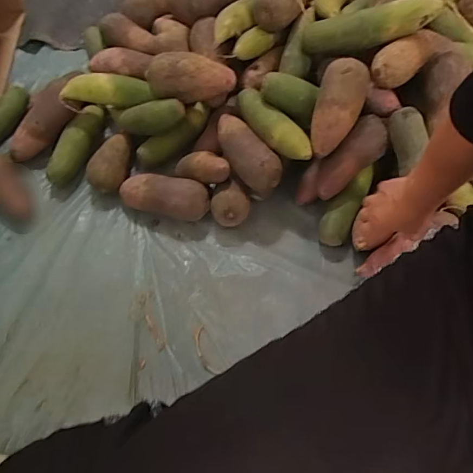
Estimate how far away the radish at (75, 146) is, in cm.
77.1
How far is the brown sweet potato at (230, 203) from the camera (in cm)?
69.9
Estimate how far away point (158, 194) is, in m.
0.68
